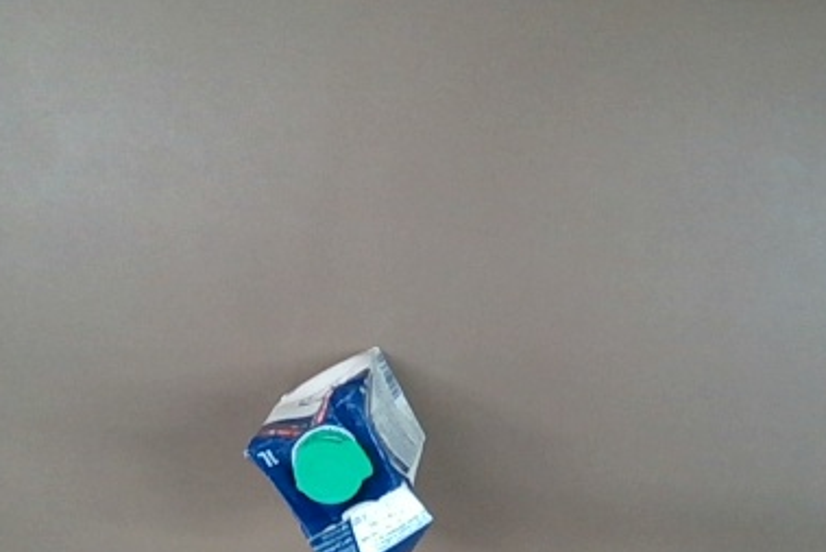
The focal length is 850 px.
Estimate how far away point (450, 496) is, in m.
0.573
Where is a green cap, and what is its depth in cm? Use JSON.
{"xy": [332, 465], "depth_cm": 37.1}
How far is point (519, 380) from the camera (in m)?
0.564
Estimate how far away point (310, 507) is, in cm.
37.9
